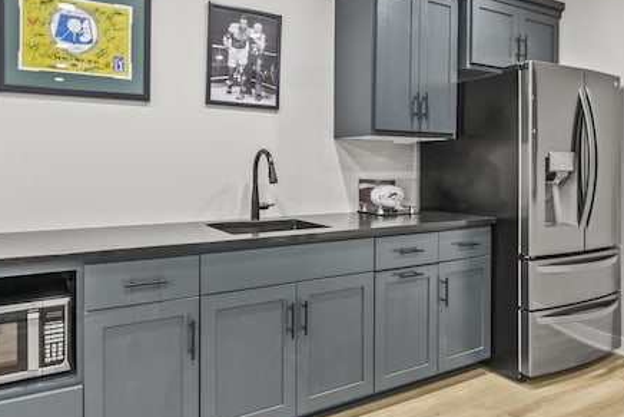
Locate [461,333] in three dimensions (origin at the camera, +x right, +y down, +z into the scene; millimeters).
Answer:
(850, 714, 2836)

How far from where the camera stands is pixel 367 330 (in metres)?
2.42

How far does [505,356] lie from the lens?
2.90 m

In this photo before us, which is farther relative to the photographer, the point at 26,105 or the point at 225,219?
the point at 225,219

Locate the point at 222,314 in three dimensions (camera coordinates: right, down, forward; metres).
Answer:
(-0.37, 0.44, 1.97)

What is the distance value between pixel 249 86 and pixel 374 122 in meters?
0.74

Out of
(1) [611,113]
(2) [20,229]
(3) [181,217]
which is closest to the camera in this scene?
(2) [20,229]

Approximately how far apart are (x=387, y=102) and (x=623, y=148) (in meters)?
1.64

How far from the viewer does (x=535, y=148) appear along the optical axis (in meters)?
2.77

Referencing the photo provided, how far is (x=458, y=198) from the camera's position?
10.5 ft

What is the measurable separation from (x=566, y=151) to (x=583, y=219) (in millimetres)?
429

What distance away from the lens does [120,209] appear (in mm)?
2377

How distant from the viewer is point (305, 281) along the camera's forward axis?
2201mm

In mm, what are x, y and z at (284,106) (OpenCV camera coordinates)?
(-171, -608, 2921)

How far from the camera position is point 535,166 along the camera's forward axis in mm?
2777

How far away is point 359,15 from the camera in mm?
2918

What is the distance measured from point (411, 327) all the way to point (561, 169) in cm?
124

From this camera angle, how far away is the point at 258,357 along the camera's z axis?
6.80 feet

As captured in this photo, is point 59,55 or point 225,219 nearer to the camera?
point 59,55

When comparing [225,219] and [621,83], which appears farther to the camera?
[621,83]

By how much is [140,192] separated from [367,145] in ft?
5.06

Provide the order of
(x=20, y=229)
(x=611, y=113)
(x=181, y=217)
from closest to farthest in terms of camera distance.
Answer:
(x=20, y=229) → (x=181, y=217) → (x=611, y=113)

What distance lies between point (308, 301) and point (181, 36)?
5.01 ft
